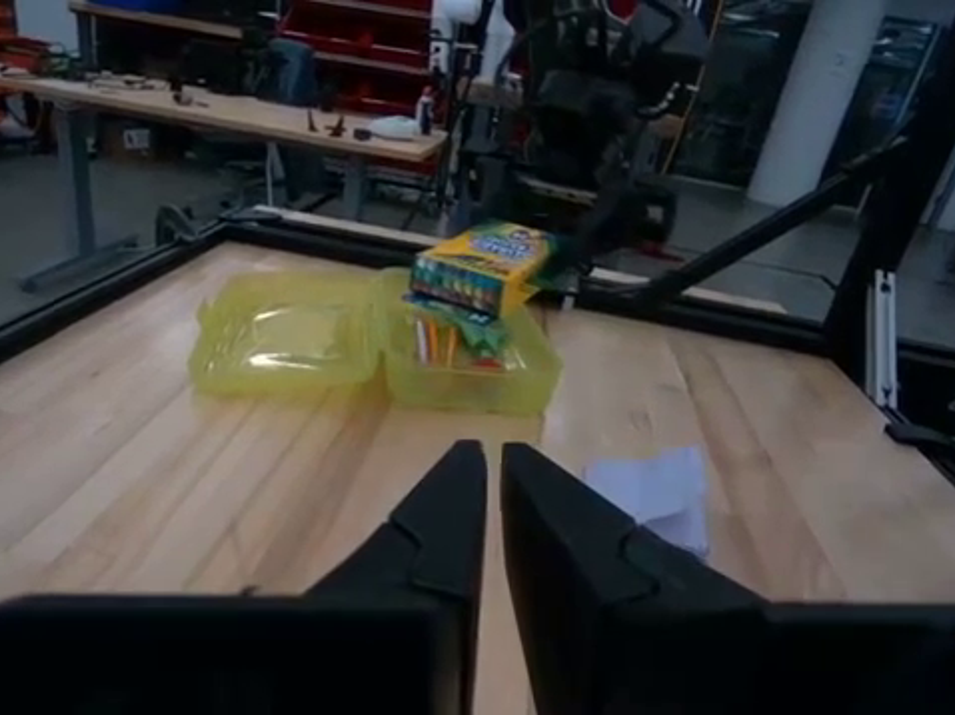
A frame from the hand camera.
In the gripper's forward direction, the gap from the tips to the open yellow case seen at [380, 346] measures 40.5 cm.
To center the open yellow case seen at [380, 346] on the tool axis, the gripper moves 6.2 cm left and 11.0 cm down.
